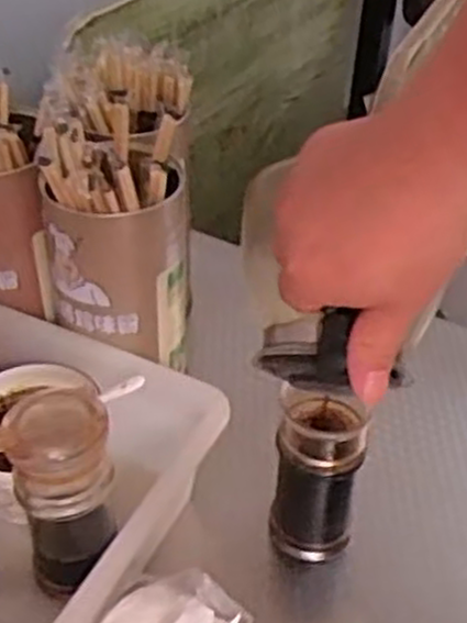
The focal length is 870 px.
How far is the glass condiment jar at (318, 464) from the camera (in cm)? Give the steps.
Edge pixels: (329, 394), (302, 562)
Real size ≈ 11.1 cm
Size in pixels = √((329 - 302)² + (562 - 394)²) = 170 px
Distance from the camera = focal length × real size / size in pixels = 870 × 11.1 / 170 = 56.8 cm
